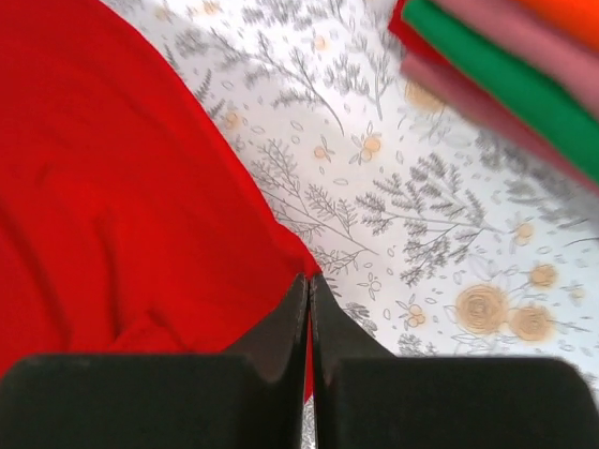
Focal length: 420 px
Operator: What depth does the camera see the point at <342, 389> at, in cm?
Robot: It's 3.3cm away.
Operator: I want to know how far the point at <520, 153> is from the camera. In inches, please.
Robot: 12.9in from the camera.
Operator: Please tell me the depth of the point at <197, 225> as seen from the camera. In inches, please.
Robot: About 11.9in from the camera.
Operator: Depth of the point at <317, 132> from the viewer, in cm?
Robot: Looks like 34.2cm.
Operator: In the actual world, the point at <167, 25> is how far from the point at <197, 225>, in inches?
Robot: Approximately 7.1in.
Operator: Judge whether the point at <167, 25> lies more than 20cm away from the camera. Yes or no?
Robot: yes
